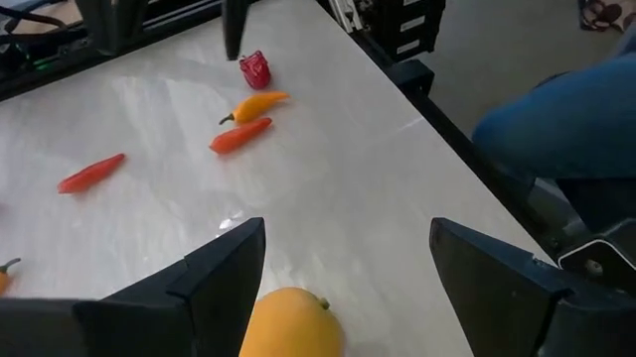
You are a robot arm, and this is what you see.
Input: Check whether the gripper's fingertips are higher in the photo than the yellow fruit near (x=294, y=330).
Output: yes
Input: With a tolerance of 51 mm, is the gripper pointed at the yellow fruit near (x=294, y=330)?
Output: no
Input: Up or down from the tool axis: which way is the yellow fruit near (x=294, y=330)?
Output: down
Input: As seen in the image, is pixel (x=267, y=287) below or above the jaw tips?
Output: below
